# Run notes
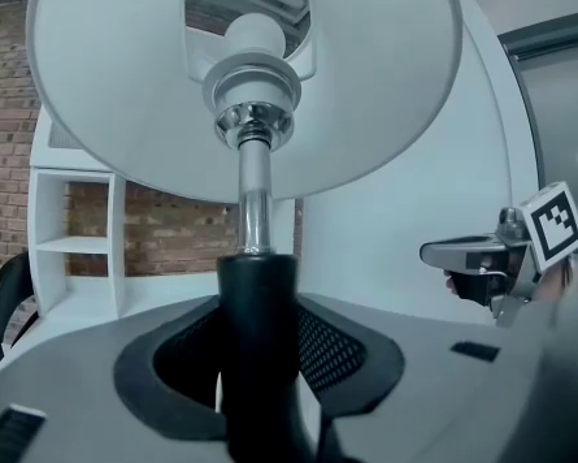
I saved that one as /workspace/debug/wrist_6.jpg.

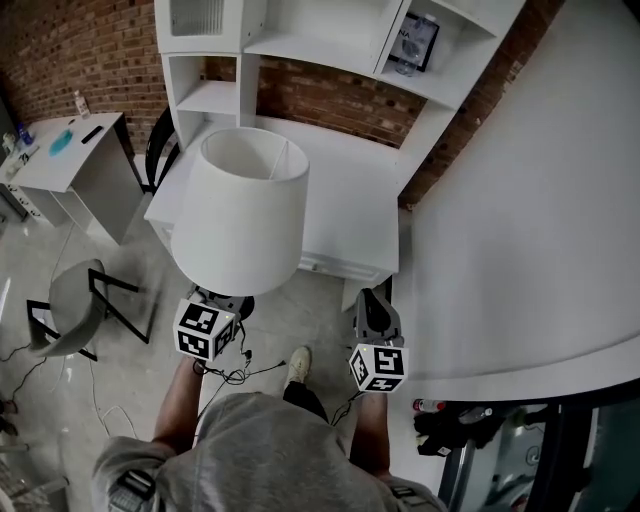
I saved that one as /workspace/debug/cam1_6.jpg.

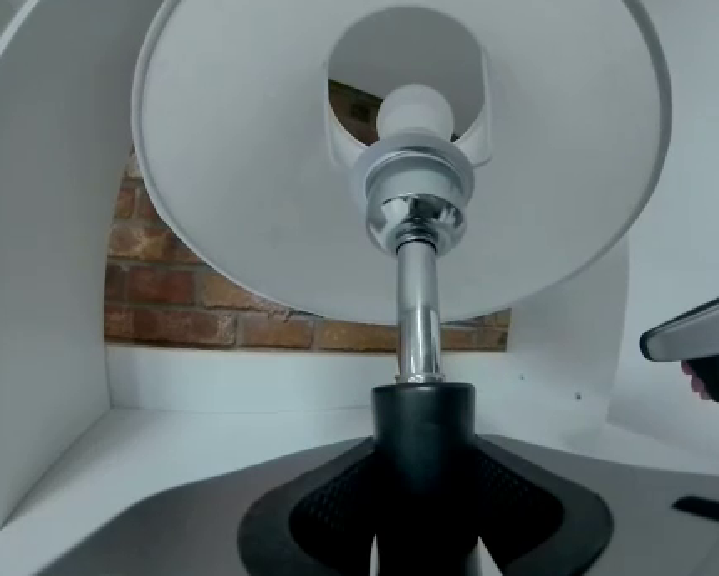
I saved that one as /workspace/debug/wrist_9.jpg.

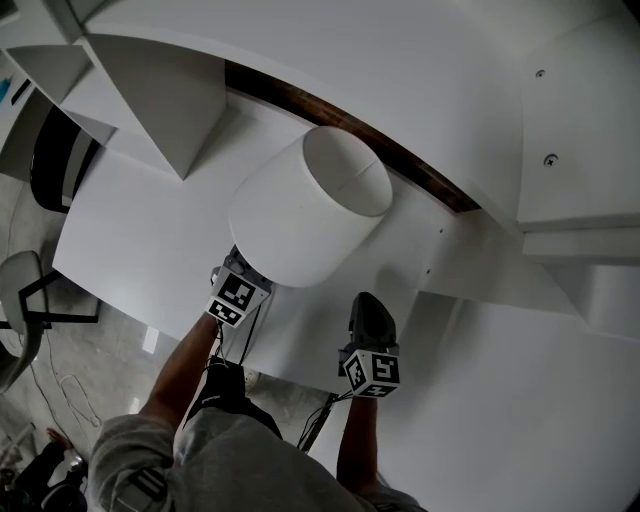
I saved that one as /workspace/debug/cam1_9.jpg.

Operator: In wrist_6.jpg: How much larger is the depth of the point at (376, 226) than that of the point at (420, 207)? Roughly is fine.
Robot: Approximately 6 inches
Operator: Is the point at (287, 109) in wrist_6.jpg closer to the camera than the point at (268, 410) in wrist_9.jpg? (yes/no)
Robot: Yes
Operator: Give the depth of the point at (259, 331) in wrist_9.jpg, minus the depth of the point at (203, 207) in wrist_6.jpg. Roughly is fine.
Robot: -20 inches
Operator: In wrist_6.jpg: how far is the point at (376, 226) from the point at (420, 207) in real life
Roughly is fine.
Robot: Approximately 9 inches
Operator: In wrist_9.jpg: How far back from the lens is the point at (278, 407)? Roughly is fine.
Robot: Approximately 13 inches
